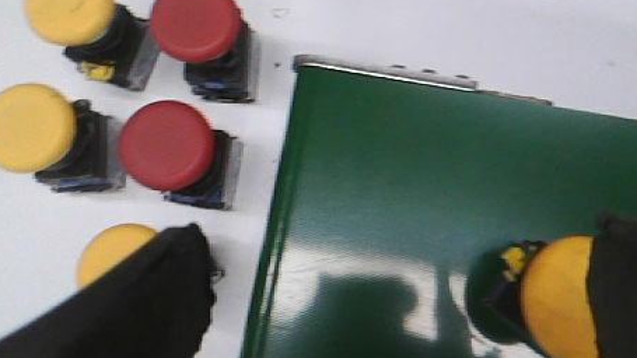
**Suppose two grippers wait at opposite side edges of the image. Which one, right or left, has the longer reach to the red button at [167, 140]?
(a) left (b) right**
(b)

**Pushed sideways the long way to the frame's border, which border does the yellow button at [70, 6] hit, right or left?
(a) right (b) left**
(a)

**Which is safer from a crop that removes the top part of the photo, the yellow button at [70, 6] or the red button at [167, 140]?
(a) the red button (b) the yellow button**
(a)

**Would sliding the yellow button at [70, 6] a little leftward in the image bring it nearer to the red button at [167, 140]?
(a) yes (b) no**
(b)

